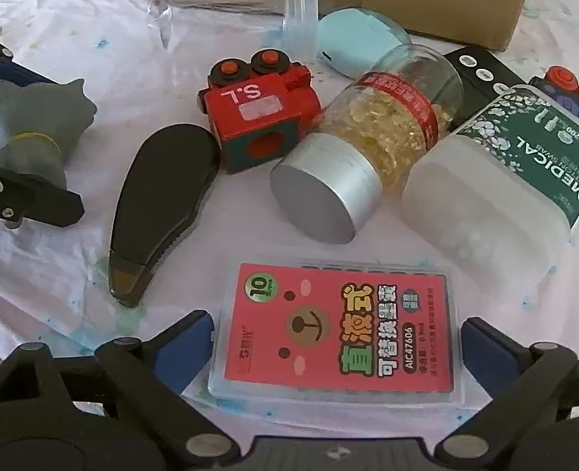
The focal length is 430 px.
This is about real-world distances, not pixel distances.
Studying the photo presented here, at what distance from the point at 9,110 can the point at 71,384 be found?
0.15 metres

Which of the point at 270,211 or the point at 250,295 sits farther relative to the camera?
the point at 270,211

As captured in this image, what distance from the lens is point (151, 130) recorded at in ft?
0.69

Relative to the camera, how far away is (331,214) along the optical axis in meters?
0.15

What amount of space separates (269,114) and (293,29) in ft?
0.21

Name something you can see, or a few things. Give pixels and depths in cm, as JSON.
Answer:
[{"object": "light blue oval case", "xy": [359, 42], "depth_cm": 21.4}, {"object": "dark toy train", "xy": [575, 95], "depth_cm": 18.6}, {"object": "red flat plastic case", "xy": [338, 337], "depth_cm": 13.5}, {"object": "white medical bottle", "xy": [517, 168], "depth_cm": 14.3}]

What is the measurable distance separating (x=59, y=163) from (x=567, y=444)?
192 mm

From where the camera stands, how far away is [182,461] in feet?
0.18

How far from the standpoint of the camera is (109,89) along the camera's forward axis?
0.23 metres

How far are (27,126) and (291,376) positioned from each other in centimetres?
15.3

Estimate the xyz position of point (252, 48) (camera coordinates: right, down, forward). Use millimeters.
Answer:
(-24, -111, 242)

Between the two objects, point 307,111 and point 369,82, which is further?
point 307,111

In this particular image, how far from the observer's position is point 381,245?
17.4 cm

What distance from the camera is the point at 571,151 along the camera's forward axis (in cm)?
14.9

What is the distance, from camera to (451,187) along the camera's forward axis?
0.484 ft

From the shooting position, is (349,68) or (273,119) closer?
(273,119)

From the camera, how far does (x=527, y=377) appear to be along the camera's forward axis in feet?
0.24

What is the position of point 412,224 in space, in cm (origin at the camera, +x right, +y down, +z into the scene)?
(5.1, -0.5, 17.4)
